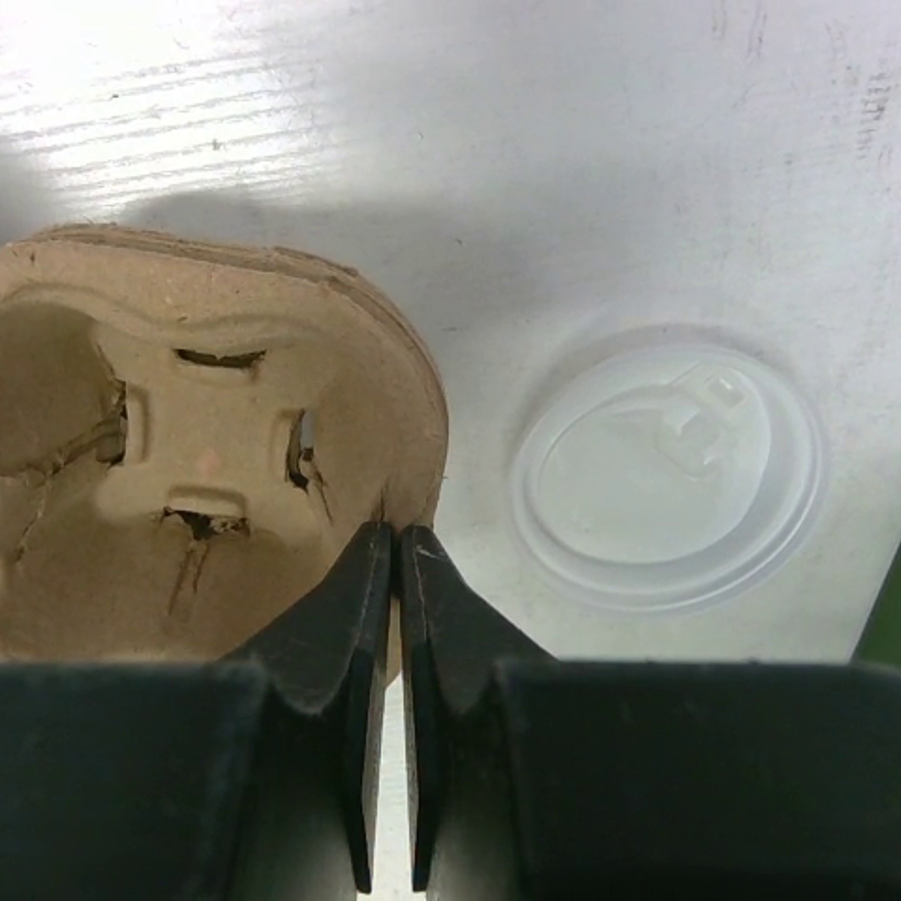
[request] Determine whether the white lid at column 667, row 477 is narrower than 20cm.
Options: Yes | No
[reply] Yes
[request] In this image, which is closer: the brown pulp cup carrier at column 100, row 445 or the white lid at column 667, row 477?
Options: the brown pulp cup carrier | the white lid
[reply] the brown pulp cup carrier
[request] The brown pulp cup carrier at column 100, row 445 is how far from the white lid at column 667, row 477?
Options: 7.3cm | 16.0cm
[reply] 16.0cm
